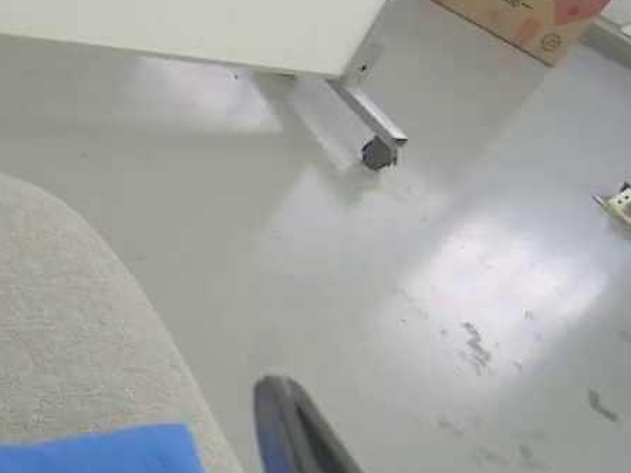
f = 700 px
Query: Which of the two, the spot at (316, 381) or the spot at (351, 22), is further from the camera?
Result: spot at (351, 22)
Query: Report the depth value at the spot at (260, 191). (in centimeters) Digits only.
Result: 113.7
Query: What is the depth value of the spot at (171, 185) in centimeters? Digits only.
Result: 102.7
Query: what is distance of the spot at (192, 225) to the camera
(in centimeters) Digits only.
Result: 97.7
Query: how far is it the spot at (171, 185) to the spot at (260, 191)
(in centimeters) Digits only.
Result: 16.2
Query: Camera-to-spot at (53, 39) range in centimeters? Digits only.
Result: 100.7
